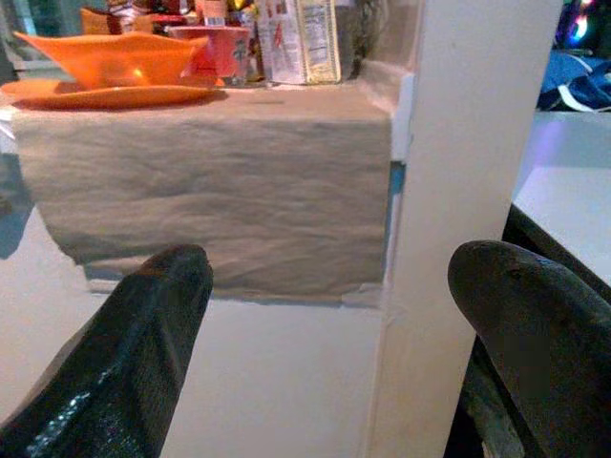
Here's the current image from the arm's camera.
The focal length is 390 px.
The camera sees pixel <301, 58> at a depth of 24.3 in.
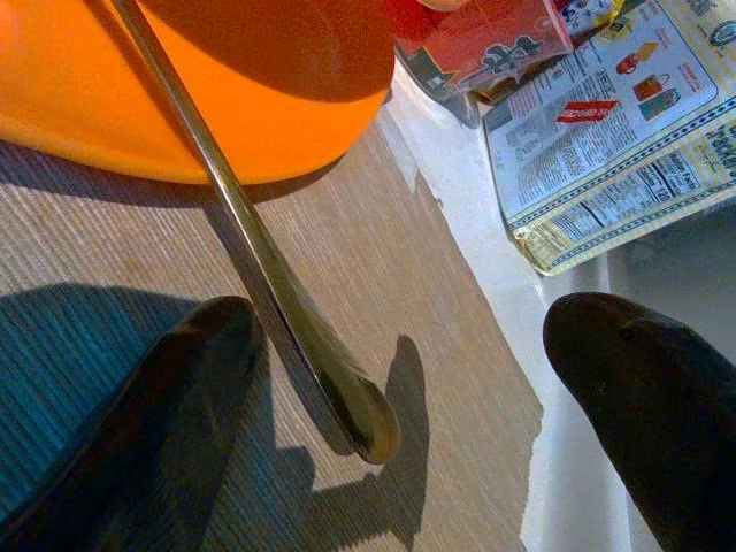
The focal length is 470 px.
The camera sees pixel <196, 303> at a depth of 4.1 in.
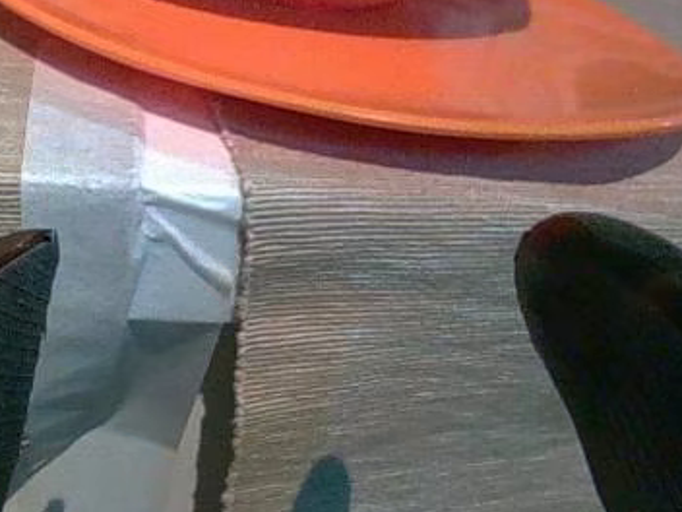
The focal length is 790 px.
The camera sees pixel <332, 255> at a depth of 6.8 in.
